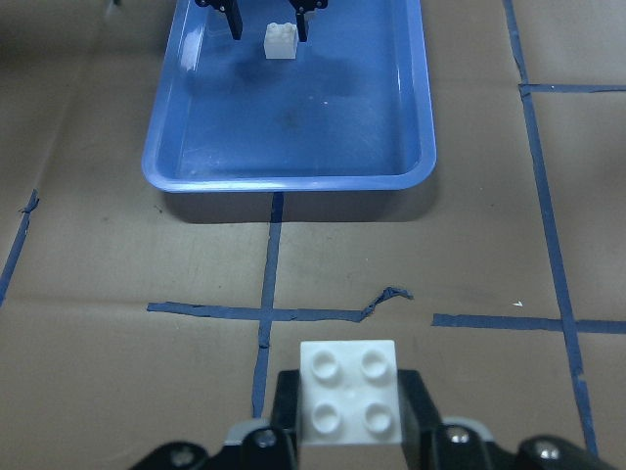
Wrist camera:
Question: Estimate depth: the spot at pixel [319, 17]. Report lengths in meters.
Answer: 0.523 m.

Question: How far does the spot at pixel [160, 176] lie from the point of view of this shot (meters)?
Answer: 0.405 m.

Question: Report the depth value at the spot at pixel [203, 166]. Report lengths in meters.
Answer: 0.443 m.

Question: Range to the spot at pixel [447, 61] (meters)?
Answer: 0.482 m.

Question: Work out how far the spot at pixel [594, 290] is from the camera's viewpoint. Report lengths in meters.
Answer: 0.365 m.

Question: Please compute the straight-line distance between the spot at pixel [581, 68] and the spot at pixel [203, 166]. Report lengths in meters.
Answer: 0.397 m.

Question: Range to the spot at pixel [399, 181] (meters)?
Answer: 0.385 m.

